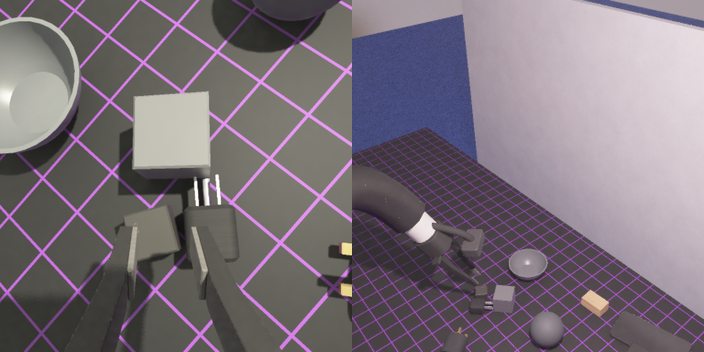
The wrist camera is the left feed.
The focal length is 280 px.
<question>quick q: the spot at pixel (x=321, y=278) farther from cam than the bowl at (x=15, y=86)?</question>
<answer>nope</answer>
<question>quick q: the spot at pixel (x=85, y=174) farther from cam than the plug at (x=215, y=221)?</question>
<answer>yep</answer>
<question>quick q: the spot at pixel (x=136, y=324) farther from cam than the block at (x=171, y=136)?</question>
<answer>yep</answer>
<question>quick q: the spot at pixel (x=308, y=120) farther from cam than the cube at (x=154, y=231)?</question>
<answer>yep</answer>
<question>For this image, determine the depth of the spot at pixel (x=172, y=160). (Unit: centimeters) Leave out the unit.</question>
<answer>15.0</answer>
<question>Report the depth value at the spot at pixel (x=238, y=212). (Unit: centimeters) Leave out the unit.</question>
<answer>18.4</answer>
